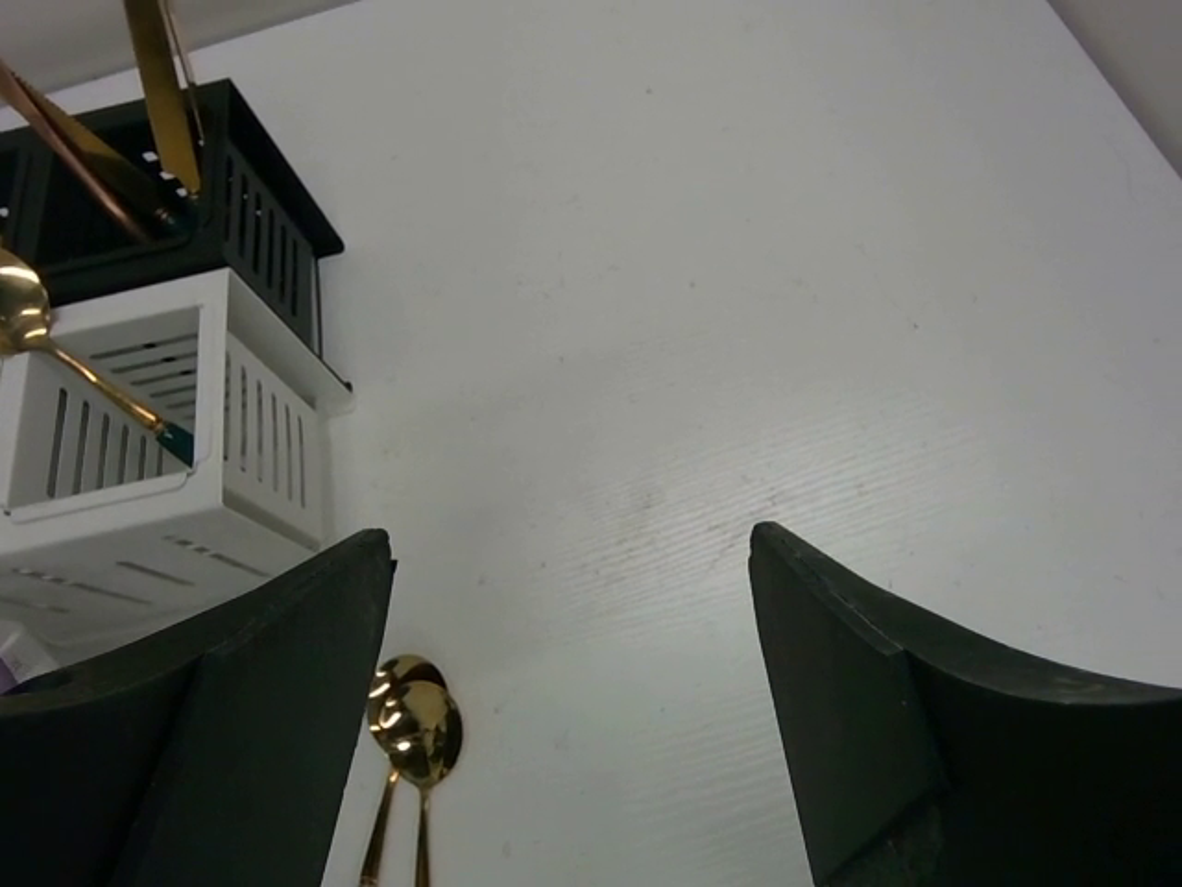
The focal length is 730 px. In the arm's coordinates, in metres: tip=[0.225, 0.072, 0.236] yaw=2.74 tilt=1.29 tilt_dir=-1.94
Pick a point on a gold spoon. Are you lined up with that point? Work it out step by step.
Gold spoon: pixel (409, 666)
Spot straight below the gripper: (647, 672)
Gap right in the image ≈ -0.114 m
Gap up in the image ≈ 0.004 m
Image right, in the arm's axes = (cos(yaw), sin(yaw)) = (cos(2.74), sin(2.74)) = (-0.920, 0.391)
Image up, in the arm's axes = (-sin(yaw), cos(yaw)) = (-0.391, -0.920)
Move = gap right * image right + gap up * image up = -0.114 * (-0.920, 0.391) + 0.004 * (-0.391, -0.920) = (0.103, -0.048) m
New position = tip + move = (0.225, 0.072) + (0.103, -0.048) = (0.328, 0.024) m
Distance to move = sqrt(0.103^2 + (-0.048)^2) = 0.114 m
Lined up (within 0.02 m)? 0.114 >= 0.02, so no
